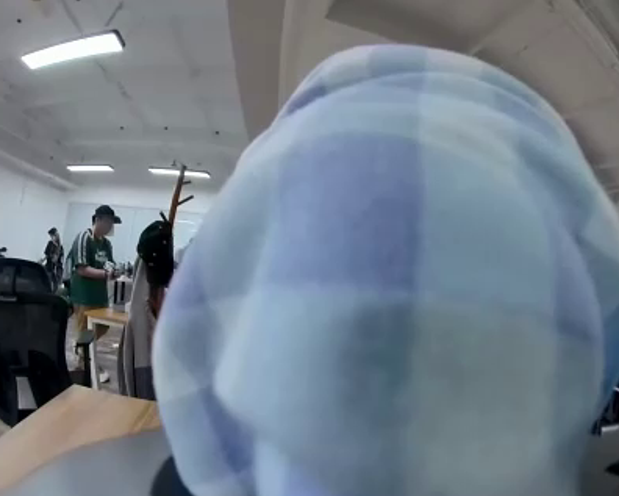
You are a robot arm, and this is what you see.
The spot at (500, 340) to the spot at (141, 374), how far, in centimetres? approx 140.7 cm
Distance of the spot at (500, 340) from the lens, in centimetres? The spot at (500, 340) sits about 5.3 cm away.
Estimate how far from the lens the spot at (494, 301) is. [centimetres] The spot at (494, 301) sits about 5.6 cm away.
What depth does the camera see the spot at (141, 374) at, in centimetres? That's 96.9 cm.
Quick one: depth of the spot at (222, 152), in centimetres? The camera is 500.6 cm from the spot at (222, 152).
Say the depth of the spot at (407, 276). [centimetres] Its depth is about 6.6 cm.
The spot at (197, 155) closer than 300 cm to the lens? No.
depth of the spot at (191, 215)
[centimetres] It's about 540.4 cm away.
